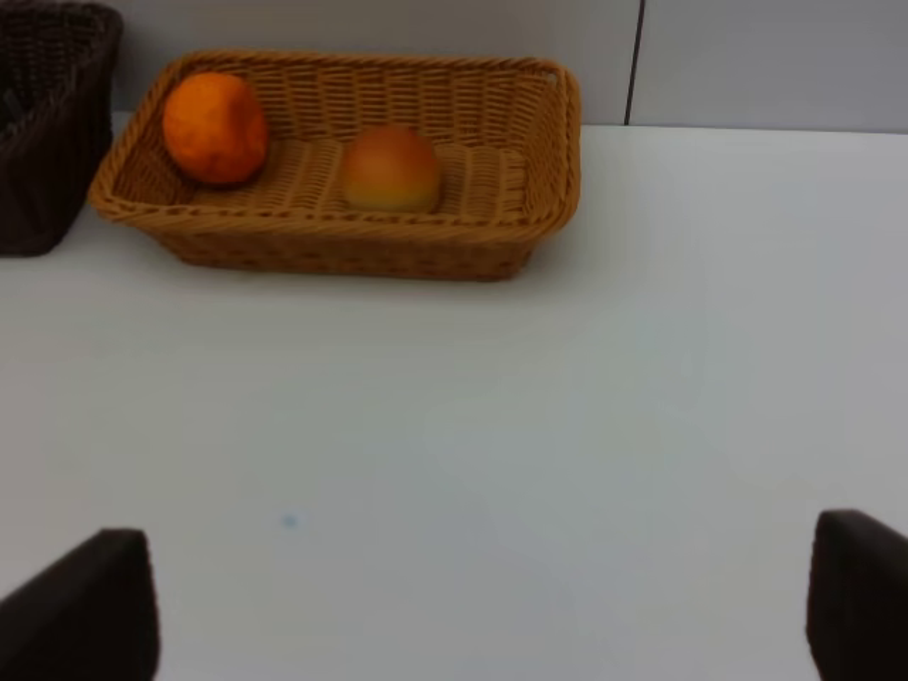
What is the longest measurement of the tan basket near 356,248? (in cm)
about 29.4 cm
Find the distance between the tan basket near 356,248 and the camera. (in cm)
about 51.2 cm
